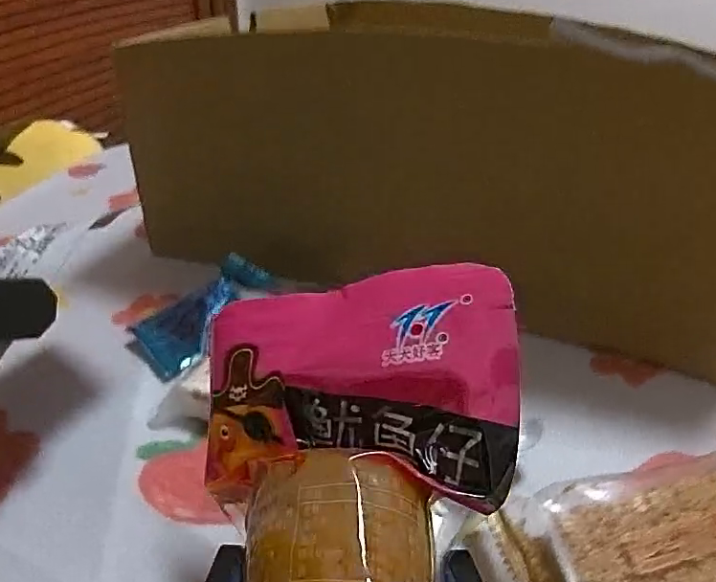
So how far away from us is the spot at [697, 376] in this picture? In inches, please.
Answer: Approx. 8.7 in.
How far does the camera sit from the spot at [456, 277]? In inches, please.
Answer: Approx. 4.8 in.
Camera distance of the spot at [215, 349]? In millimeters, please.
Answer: Approx. 131 mm.
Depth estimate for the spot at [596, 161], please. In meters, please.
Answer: Approx. 0.198 m.
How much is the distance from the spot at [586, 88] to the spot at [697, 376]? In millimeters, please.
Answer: Approx. 128 mm.
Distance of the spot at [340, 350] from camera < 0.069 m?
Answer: No.
